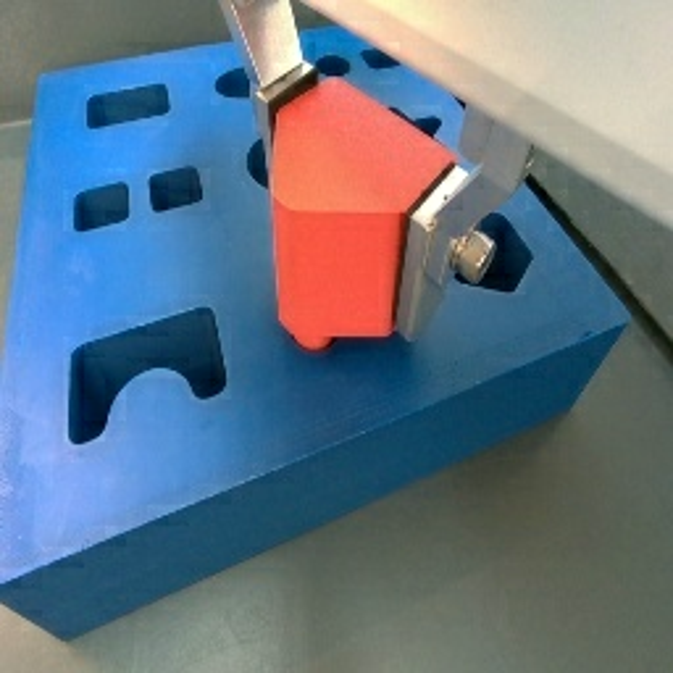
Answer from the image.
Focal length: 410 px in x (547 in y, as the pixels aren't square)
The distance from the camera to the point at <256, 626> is 0.15 metres.
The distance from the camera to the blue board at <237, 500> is 0.13 metres.
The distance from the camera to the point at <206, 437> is 0.13 metres.
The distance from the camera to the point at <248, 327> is 0.15 metres.
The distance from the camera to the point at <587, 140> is 0.06 metres.
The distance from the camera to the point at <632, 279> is 0.24 metres.
